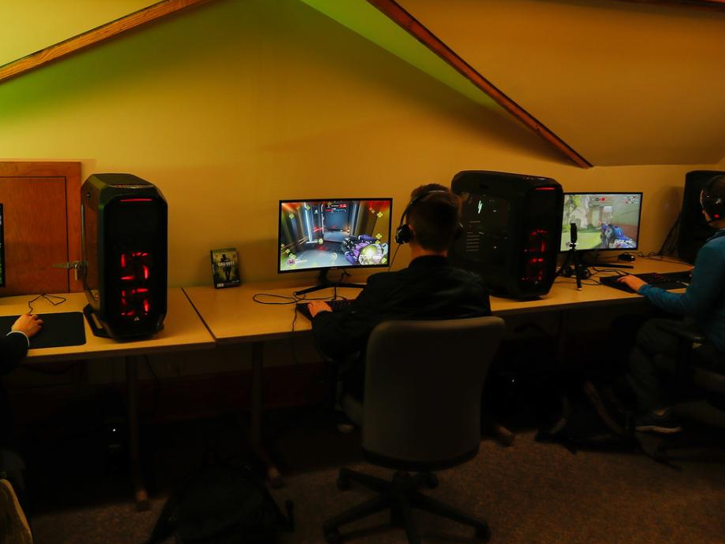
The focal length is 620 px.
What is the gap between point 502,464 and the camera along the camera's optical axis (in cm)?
305

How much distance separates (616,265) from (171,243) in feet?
8.55

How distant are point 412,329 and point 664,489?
171cm

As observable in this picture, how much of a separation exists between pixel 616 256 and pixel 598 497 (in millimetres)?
1761

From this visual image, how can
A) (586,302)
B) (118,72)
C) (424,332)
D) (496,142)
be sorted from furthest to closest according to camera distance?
(496,142) > (586,302) > (118,72) > (424,332)

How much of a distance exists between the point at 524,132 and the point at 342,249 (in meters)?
1.40

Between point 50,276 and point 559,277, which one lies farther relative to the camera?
point 559,277

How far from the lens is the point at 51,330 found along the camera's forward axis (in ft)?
7.16

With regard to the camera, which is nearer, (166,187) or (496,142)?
(166,187)

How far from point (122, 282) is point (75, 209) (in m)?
0.76

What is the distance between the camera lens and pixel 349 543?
2392mm

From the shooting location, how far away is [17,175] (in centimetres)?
250

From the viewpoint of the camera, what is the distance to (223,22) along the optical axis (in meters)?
2.75

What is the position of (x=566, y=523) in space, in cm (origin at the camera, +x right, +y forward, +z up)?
(76, 265, -96)

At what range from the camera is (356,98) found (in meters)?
3.18

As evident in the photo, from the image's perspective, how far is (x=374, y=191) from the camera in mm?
3384

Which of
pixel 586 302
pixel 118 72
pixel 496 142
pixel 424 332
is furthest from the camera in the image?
pixel 496 142

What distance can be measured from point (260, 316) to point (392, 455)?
812 mm

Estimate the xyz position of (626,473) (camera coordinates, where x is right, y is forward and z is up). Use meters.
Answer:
(1.14, 3.06, -0.88)

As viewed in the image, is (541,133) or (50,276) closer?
(50,276)

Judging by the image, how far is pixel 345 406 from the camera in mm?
2351

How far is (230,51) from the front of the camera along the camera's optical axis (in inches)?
111

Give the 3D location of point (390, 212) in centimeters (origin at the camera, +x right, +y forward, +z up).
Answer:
(11, 313, 31)
